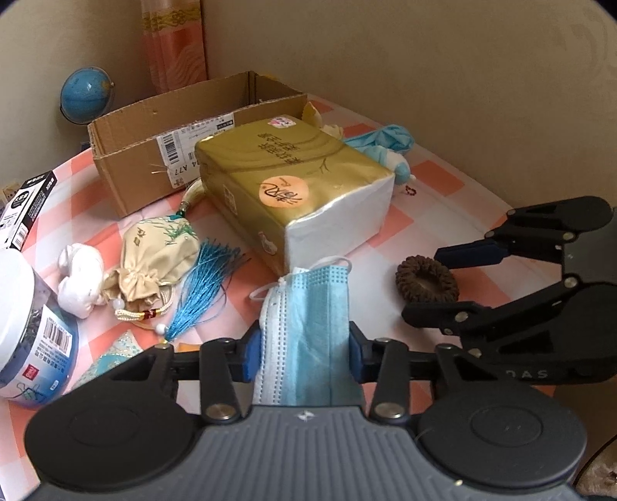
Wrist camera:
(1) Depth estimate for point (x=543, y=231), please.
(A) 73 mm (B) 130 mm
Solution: (B)
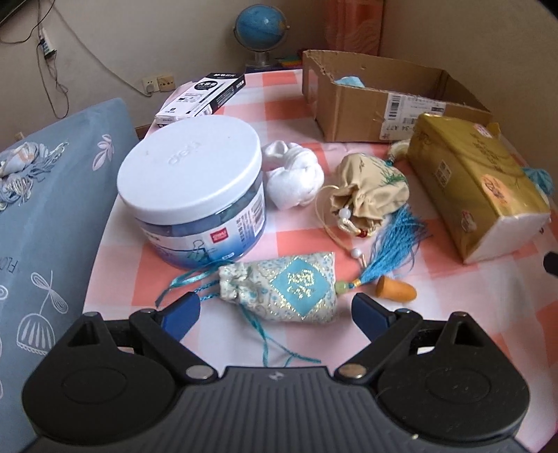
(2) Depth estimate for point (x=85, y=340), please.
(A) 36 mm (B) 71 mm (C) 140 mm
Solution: (B)
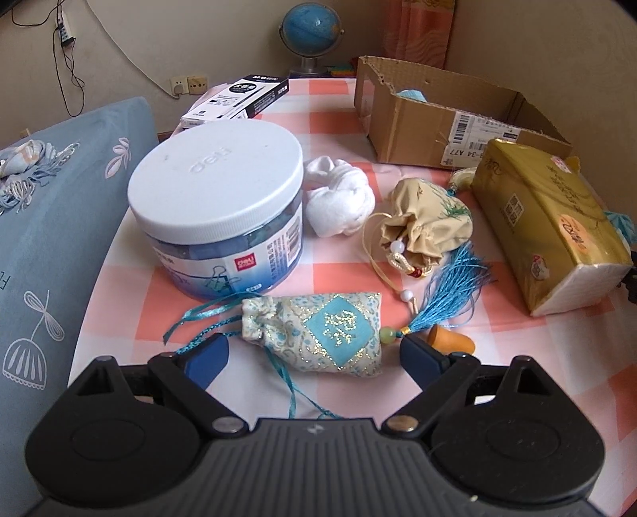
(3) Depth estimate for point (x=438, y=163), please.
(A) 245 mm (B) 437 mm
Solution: (A)
